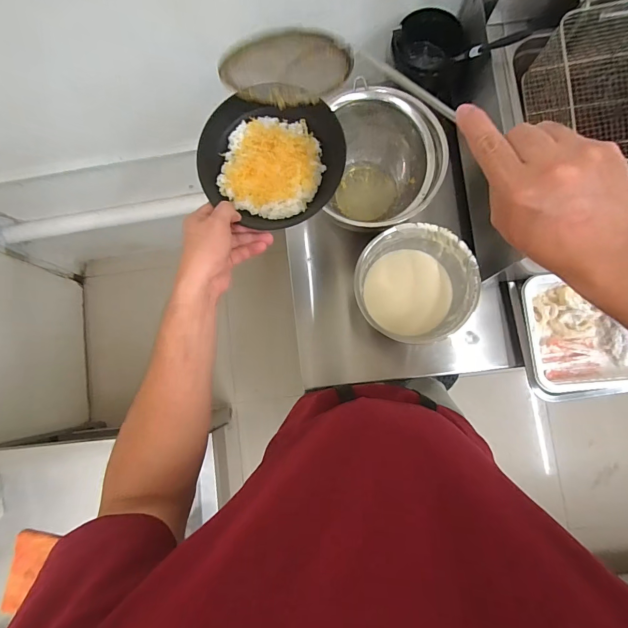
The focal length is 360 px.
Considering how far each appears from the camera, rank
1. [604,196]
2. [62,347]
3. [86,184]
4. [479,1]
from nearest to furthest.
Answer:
[604,196]
[479,1]
[86,184]
[62,347]

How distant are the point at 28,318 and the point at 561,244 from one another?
4.767 feet

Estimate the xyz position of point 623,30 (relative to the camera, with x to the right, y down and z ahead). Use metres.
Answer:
(0.403, -0.367, 0.511)

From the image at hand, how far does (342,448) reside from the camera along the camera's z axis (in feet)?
1.10

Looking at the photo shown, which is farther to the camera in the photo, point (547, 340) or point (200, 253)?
point (547, 340)

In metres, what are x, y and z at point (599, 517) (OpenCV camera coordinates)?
(1.092, 0.784, 1.381)

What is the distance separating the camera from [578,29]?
50.2cm

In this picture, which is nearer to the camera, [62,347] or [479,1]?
[479,1]

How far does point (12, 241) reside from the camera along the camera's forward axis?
3.472 ft

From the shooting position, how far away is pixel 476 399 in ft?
4.39

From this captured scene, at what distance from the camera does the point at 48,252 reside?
122.8cm

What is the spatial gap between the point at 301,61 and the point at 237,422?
1217 mm

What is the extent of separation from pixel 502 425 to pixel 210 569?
1.77 meters

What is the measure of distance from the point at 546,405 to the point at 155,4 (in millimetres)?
1808

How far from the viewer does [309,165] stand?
0.48 m

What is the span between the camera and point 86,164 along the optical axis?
96.6 centimetres

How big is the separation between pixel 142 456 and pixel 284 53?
0.44m

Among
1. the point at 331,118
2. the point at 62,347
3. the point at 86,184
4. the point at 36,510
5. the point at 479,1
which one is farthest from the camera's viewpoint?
the point at 62,347

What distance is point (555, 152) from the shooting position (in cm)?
24.7

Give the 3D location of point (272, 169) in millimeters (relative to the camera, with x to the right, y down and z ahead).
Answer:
(-54, -182, 473)

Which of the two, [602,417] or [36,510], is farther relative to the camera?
[602,417]

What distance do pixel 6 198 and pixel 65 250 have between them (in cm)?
29.9

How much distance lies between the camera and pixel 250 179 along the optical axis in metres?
0.47
